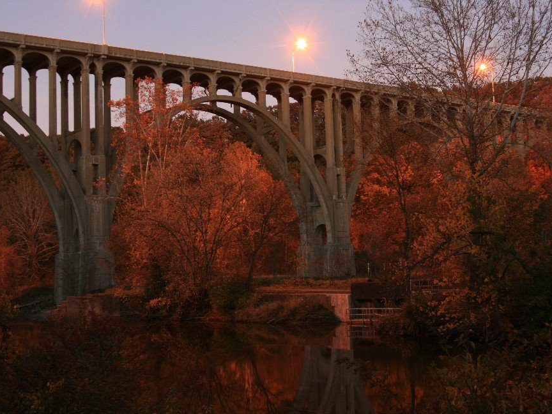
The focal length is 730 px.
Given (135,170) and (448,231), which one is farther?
(135,170)

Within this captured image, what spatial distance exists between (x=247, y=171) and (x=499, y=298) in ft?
56.2

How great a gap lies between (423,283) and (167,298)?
896cm

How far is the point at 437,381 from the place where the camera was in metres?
7.87

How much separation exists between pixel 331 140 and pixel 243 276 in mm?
11726

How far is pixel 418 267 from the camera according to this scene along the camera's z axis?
1781 cm

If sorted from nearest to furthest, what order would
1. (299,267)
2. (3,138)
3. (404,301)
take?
(404,301) → (299,267) → (3,138)

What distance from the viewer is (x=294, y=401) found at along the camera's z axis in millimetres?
13277

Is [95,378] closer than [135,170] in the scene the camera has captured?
Yes

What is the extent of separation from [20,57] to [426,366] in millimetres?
19191

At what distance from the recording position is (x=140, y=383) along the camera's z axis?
1052 centimetres

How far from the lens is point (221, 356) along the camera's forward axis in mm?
17914

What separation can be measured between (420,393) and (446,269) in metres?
3.95

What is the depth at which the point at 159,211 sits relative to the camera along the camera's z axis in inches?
998

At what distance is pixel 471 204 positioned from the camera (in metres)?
15.6

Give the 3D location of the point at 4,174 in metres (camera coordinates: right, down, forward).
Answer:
(-18.25, -2.17, 49.26)

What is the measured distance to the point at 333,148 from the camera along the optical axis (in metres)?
35.8

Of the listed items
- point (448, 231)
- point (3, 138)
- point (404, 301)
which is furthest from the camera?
point (3, 138)

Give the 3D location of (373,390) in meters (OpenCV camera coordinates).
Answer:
(1.85, 3.48, 13.75)

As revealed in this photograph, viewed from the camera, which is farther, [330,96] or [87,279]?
[330,96]

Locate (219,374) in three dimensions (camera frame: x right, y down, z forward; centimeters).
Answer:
(-122, 361, 1569)

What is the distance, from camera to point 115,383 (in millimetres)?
9072

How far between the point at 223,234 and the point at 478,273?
38.9 ft
